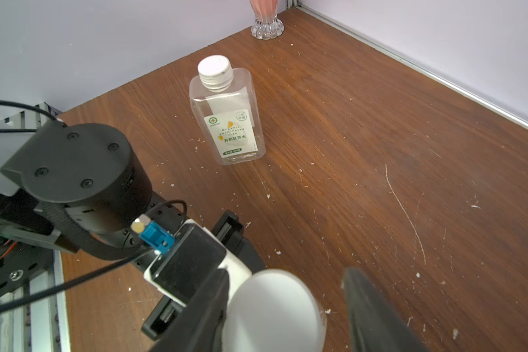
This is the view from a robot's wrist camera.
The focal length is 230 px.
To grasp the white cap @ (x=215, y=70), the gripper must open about 39 mm.
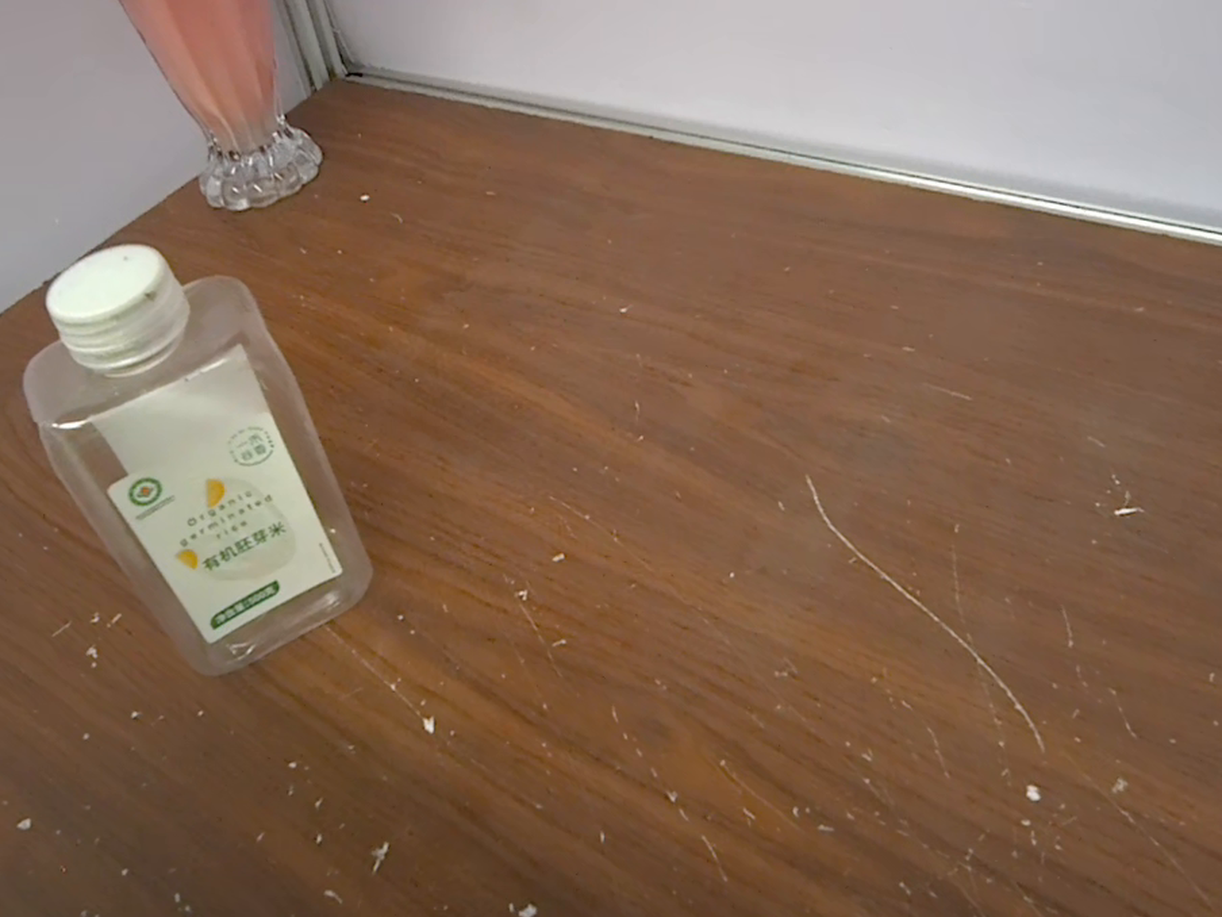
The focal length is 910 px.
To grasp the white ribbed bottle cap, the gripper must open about 41 mm.
